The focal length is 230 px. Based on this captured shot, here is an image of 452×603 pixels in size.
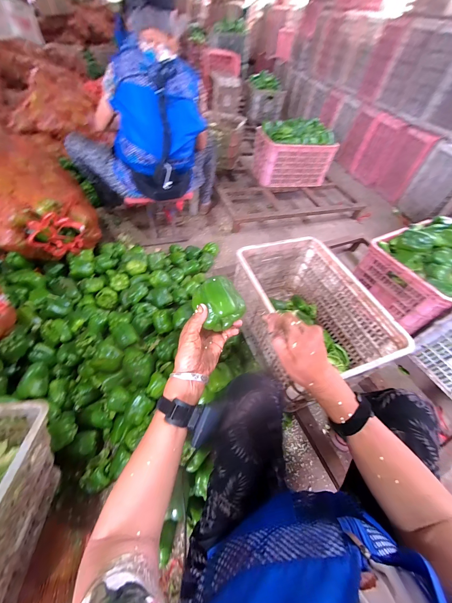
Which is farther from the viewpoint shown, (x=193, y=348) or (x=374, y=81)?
(x=374, y=81)

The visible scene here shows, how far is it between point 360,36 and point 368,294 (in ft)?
6.584

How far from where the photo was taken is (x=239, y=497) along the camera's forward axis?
372 mm

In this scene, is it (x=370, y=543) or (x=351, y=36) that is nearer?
(x=370, y=543)

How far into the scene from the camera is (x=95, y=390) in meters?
0.802

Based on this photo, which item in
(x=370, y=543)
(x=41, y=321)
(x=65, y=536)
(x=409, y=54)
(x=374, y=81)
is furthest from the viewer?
(x=374, y=81)

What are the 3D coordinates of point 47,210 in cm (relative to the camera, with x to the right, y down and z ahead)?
(-66.2, -33.7, 85.4)

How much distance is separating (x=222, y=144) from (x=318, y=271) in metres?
1.359

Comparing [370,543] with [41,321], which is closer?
[370,543]

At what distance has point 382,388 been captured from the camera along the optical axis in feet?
2.704

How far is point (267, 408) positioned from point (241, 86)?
274.1cm

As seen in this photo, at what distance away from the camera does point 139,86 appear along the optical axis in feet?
2.787

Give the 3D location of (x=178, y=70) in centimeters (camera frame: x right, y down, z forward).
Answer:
(-17.0, -82.4, 82.3)

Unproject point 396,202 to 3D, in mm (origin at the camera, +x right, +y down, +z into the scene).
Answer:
(1109, -643, 1509)

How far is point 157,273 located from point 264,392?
0.779 m

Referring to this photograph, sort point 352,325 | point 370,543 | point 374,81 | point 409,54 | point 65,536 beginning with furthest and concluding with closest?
1. point 374,81
2. point 409,54
3. point 352,325
4. point 65,536
5. point 370,543

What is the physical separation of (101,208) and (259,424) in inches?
55.78

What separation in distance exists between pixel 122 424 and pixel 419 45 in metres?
2.290

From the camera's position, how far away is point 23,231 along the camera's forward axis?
0.877 meters

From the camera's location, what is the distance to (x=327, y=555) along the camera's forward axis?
0.252m

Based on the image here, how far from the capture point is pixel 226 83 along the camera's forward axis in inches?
81.15

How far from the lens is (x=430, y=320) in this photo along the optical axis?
0.788m

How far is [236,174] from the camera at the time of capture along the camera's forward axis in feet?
6.339
